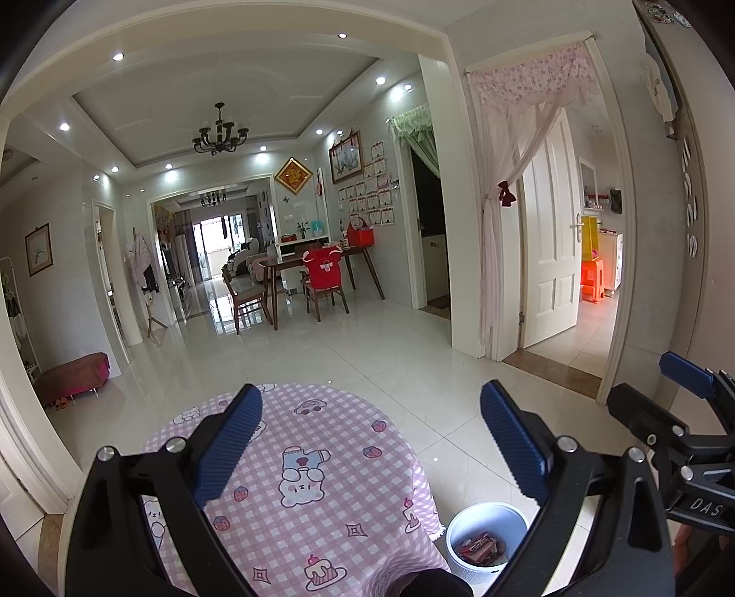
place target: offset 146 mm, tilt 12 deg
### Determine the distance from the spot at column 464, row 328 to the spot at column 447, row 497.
About 132 centimeters, straight-line.

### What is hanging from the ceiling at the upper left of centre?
It's a dark chandelier with several arms.

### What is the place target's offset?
The place target's offset is 146 mm.

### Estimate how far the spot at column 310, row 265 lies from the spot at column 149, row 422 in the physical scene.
roughly 222 centimeters

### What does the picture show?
It shows a bright, tiled home interior seen past black and blue gripper jaws, with a covered table in front and a dining area further back.

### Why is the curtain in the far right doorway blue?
It isn't blue; that curtain is pink.

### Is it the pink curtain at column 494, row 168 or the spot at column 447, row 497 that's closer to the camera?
The spot at column 447, row 497 is nearer the lens.

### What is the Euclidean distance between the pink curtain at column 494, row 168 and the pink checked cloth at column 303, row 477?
Somewhere around 176 centimeters.

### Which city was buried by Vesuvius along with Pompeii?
Herculaneum

